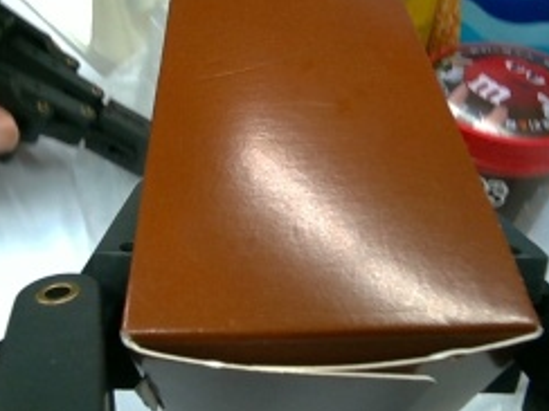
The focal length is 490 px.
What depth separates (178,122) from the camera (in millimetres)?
87

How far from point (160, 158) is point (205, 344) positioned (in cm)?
3.3

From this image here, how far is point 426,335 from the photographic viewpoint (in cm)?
6.7

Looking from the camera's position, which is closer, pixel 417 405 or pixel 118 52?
pixel 417 405

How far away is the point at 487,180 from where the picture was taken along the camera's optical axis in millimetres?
179

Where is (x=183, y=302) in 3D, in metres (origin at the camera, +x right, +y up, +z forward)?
(-0.012, -0.013, 0.066)

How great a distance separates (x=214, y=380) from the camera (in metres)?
0.068

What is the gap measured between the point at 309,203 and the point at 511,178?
12.7cm

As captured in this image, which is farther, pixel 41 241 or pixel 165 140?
pixel 41 241

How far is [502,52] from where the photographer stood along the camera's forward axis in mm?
198

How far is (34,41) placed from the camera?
0.237m

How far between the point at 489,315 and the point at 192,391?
0.142ft

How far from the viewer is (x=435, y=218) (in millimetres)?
76

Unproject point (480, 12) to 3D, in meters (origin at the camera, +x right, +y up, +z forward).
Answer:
(0.088, 0.083, 0.211)

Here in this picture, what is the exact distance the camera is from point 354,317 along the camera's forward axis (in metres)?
0.066

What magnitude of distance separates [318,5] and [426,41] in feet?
0.436

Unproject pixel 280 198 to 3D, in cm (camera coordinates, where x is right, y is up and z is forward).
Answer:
(0.1, 0.1, 7.7)

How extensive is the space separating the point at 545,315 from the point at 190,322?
0.052 m

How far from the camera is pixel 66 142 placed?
0.223 meters

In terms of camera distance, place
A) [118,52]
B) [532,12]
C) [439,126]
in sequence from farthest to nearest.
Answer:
[118,52] → [532,12] → [439,126]

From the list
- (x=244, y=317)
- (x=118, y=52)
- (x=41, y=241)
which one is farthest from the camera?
(x=118, y=52)

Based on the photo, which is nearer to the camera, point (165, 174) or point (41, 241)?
point (165, 174)
